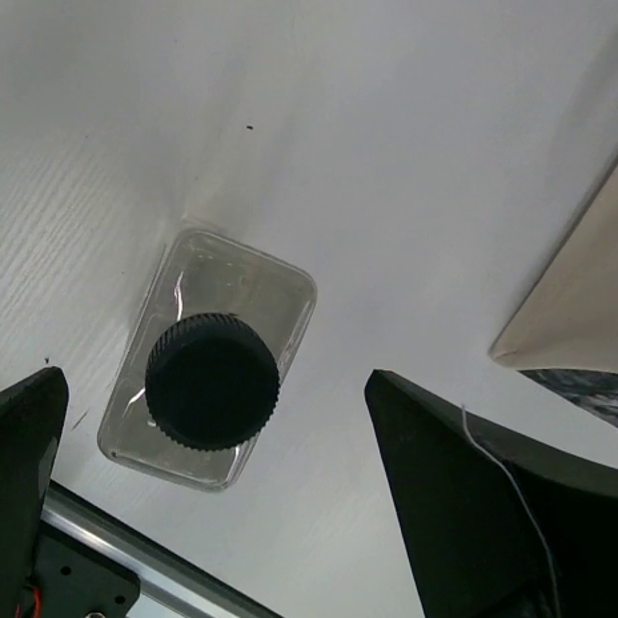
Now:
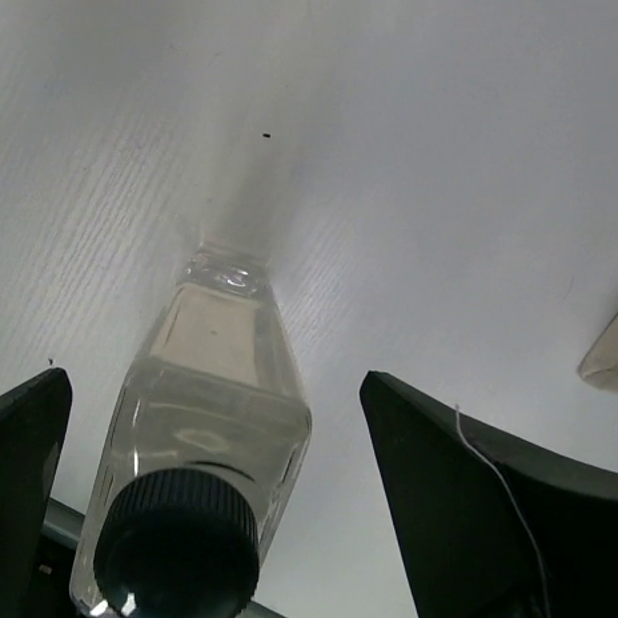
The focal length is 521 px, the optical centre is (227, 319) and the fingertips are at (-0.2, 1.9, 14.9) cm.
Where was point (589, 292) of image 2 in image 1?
[499, 287]
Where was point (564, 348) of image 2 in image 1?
[479, 333]
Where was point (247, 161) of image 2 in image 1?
[231, 148]
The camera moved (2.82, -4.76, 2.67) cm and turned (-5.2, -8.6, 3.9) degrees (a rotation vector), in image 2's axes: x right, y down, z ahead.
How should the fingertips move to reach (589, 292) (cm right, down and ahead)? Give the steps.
Match in image 1: (499, 287)
Lens distortion: small
Corrected for the turn = (499, 287) rotated by (5.2, 8.6, -3.9) degrees = (607, 210)
Shift in y = 210 − 292 = -82 px
Pixels from centre = 210 − 319 = -109 px
Depth = (focal length × move down − pixels from centre × move ahead) / shift = (521 × (-4.76) − (-109) × 2.67) / (-82) = (-2479.96 − (-291.03)) / (-82) = -2188.93 / (-82) = 26.7 cm
Right of the camera ≈ 18.8 cm
Down from the camera ≈ -1.4 cm
Offset = (right, down, depth) − fingertips = (18.8, -1.4, 26.7) − (-0.2, 1.9, 14.9) = (19.0, -3.3, 11.8) cm
Would the fingertips close on that exact spot? no
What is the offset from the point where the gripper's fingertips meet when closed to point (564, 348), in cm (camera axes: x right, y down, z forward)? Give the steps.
Match in image 1: (479, 333)
Lens distortion: small
Corrected for the turn = (479, 333) rotated by (5.2, 8.6, -3.9) degrees = (584, 263)
Shift in y = 263 − 348 = -85 px
Pixels from centre = 263 − 319 = -56 px
Depth = (focal length × move down − pixels from centre × move ahead) / shift = (521 × (-4.76) − (-56) × 2.67) / (-85) = (-2479.96 − (-149.52)) / (-85) = -2330.44 / (-85) = 27.4 cm
Right of the camera ≈ 18.0 cm
Down from the camera ≈ 1.6 cm
Offset = (right, down, depth) − fingertips = (18.0, 1.6, 27.4) − (-0.2, 1.9, 14.9) = (18.2, -0.3, 12.5) cm
Would the fingertips close on that exact spot? no
